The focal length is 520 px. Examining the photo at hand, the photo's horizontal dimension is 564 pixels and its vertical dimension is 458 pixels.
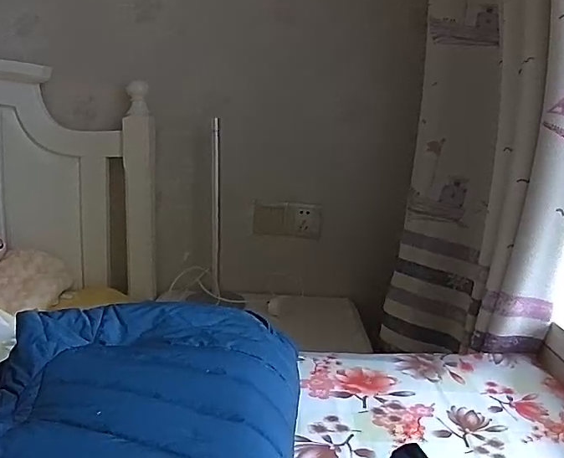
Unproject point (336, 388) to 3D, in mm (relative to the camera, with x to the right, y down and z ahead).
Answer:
(68, 183, 588)

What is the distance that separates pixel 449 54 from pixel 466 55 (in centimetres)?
4.2

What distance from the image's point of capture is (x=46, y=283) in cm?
119.7

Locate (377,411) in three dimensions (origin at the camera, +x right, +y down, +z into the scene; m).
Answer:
(0.111, 0.194, 0.538)

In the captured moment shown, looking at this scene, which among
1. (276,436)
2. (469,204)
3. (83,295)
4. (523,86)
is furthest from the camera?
(83,295)

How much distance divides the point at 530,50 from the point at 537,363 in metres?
0.43

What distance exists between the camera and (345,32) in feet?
4.25

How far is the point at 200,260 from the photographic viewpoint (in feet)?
4.54

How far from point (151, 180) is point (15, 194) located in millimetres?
402

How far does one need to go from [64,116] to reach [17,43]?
0.28 m

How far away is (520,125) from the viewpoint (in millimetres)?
657

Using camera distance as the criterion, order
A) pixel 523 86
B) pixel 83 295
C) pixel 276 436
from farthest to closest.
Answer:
pixel 83 295
pixel 523 86
pixel 276 436

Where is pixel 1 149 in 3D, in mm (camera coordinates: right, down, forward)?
(-771, -248, 1292)

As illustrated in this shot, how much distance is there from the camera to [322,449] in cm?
46.2

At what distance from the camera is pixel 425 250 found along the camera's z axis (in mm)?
1070

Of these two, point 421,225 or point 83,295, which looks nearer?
point 421,225

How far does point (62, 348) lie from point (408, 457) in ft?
1.18

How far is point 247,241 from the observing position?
4.525 ft

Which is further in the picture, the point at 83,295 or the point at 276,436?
the point at 83,295

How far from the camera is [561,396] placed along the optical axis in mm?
578

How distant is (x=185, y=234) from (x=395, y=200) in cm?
57.2

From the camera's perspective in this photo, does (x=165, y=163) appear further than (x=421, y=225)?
Yes

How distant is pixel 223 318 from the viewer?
0.51m
